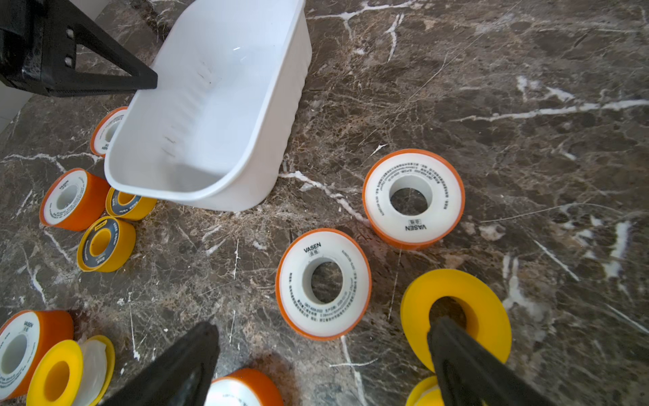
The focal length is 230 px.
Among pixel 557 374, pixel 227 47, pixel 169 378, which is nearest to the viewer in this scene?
pixel 169 378

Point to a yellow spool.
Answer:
[457, 308]

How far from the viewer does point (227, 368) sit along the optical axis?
184 mm

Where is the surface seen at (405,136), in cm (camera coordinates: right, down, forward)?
(7.8, -5.7, 21.6)

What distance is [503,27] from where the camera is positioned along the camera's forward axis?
22.9 centimetres

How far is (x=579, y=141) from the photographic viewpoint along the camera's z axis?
0.577 feet

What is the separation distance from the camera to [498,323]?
13.1cm

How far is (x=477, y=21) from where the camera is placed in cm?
23.9

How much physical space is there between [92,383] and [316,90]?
336 mm

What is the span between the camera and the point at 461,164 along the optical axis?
0.19m

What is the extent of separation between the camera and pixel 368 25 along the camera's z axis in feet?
0.91

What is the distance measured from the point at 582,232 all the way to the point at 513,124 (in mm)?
91

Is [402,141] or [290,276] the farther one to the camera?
[402,141]

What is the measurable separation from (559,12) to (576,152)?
14.6cm

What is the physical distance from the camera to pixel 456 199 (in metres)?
0.16

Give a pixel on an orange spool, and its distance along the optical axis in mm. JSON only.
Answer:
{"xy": [323, 283], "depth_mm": 189}

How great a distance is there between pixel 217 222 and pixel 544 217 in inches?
11.00

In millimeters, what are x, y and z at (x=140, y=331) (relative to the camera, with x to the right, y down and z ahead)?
(-174, 115, 216)

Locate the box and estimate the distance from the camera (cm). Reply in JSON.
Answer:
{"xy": [210, 105], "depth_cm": 29.1}

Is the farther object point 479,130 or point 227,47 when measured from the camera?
point 227,47
